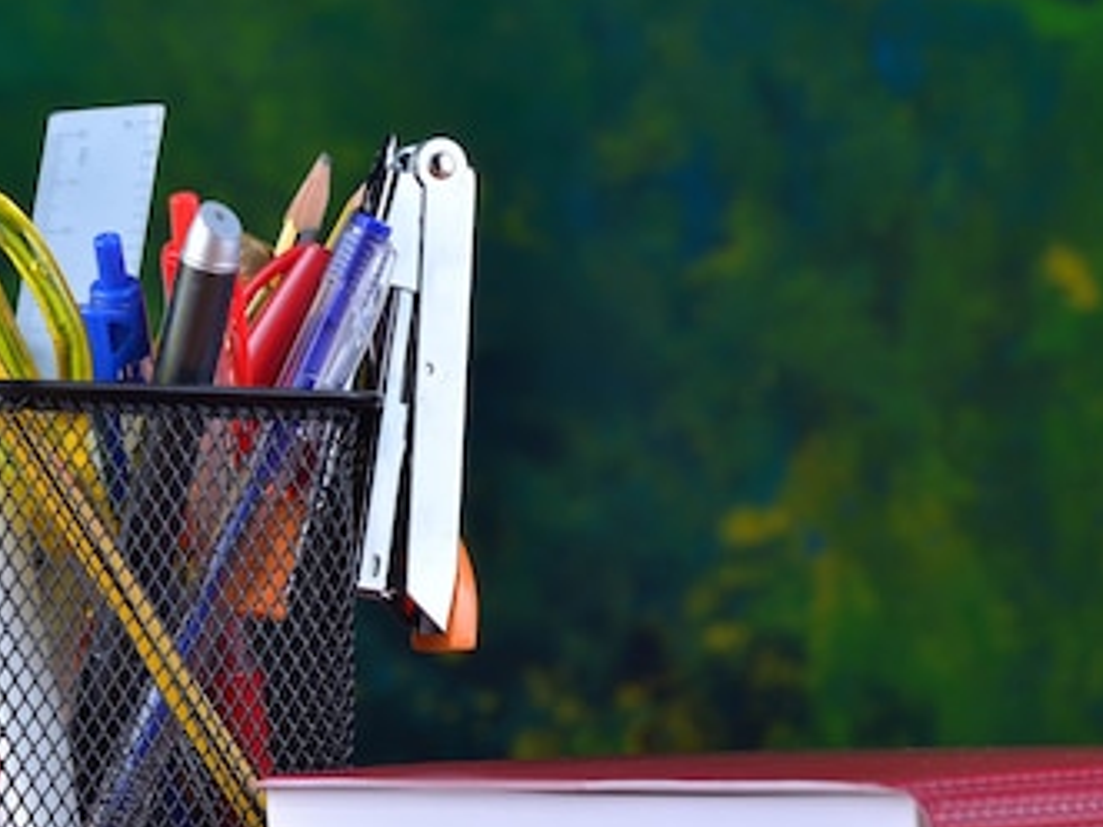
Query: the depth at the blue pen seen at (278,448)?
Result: 82.1 centimetres
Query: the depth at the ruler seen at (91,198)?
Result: 86.5 centimetres
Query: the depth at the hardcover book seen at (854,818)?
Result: 70.8 centimetres
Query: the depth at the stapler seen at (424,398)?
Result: 85.4 centimetres
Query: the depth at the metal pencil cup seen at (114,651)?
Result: 80.3 centimetres
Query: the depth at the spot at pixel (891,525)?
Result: 103.0 centimetres
